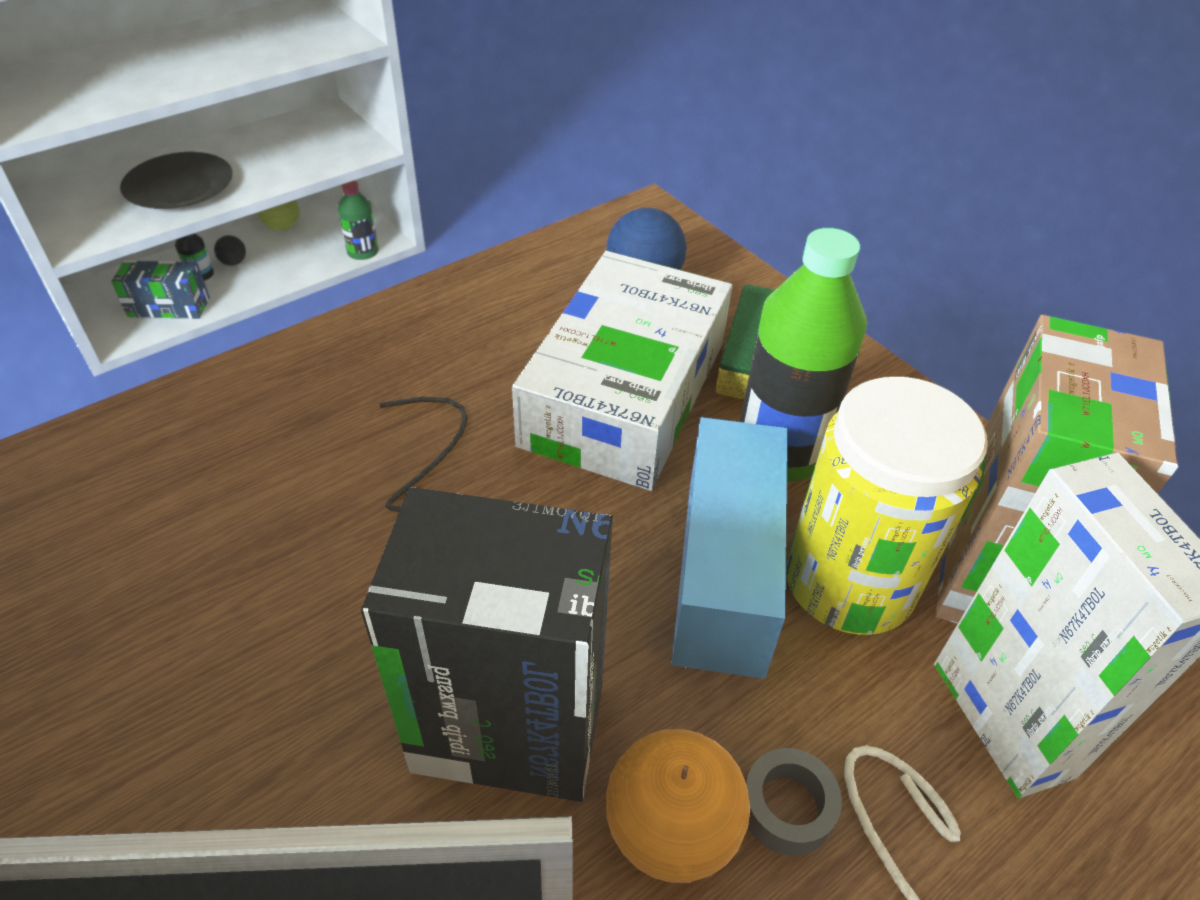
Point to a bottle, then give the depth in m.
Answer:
[807, 349], 0.546 m

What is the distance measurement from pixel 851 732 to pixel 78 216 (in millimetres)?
1504

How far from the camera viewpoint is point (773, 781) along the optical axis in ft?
1.61

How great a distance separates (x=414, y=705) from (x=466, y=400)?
298 millimetres

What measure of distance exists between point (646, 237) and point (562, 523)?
385mm

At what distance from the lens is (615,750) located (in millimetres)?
500

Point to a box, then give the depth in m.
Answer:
[621, 369], 0.618 m

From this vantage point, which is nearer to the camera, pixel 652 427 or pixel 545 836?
pixel 545 836

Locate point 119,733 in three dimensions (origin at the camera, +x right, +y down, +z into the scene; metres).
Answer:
(-0.262, 0.155, 0.498)

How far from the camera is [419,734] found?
449mm

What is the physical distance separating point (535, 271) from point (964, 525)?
1.361 feet

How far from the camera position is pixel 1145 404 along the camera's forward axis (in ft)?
1.49

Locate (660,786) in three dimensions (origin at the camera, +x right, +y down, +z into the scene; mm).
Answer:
(28, 156, 422)

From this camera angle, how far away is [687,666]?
534 mm

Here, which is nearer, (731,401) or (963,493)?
(963,493)

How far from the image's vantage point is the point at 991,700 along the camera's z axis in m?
0.49

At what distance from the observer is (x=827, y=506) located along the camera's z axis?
1.623 feet

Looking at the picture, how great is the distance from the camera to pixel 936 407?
1.577 ft

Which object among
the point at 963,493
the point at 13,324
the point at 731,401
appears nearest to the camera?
the point at 963,493
